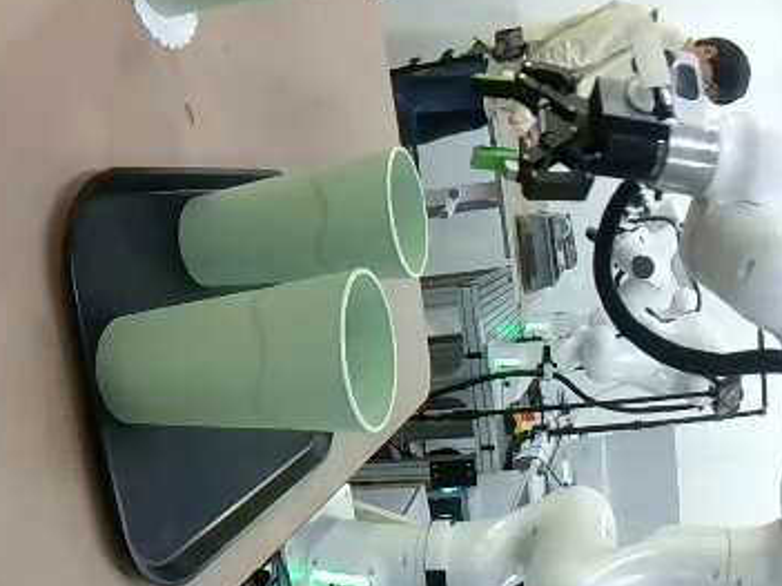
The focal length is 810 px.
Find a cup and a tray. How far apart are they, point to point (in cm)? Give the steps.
Cup: pixel (286, 357), depth ≈ 38.7 cm
Tray: pixel (181, 486), depth ≈ 54.2 cm
Gap across the image ≈ 12.5 cm
Depth gap = 54.2 - 38.7 = 15.5 cm
Total distance = √(gap across the image² + depth gap²) = √(12.5² + 15.5²) = 19.9 cm
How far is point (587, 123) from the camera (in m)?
0.65
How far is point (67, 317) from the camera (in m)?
0.44
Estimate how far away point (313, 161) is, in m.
0.87
